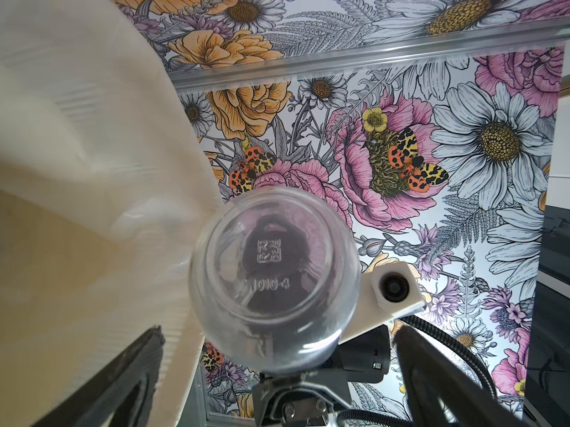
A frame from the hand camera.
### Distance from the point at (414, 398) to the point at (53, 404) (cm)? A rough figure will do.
It comes to 26cm.

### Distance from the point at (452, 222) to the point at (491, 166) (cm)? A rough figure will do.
It comes to 15cm.

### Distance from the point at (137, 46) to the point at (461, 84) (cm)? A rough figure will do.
It comes to 67cm.

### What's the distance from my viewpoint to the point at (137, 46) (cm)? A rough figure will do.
It's about 16cm away.

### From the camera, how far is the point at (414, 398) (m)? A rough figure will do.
The depth is 0.09m.

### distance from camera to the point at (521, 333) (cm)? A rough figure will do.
It's 65cm away.

